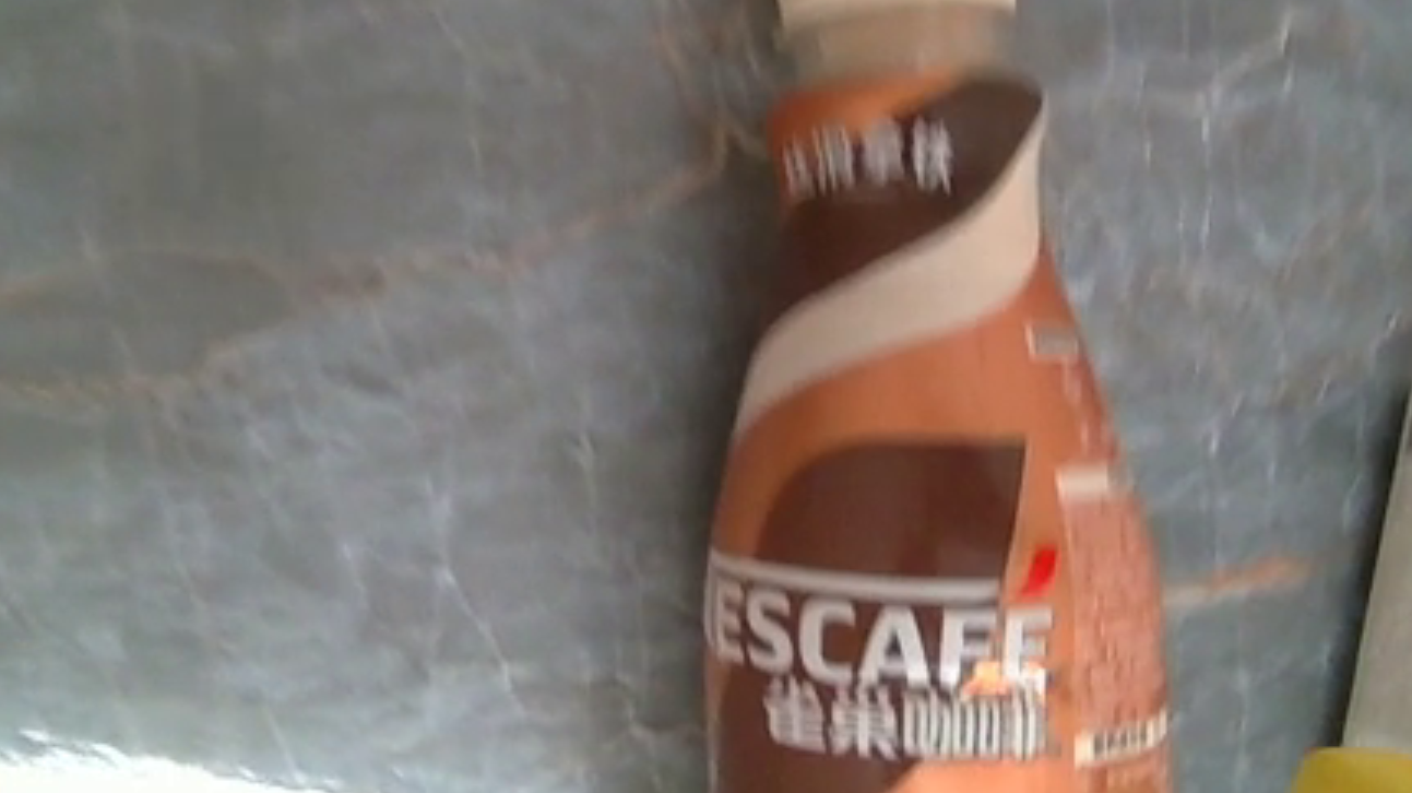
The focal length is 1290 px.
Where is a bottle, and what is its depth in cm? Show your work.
Pixel: (938, 630)
Endpoints: (723, 495), (1126, 481)
Size in the image = sqrt((1126 - 723)^2 + (495 - 481)^2) = 403 px
True size ≈ 5.0 cm
Depth = focal length * true size / size in the image = 1290 * 5.0 / 403 = 16.0 cm
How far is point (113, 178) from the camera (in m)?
0.164
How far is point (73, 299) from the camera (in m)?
0.164
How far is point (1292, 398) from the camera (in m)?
0.227
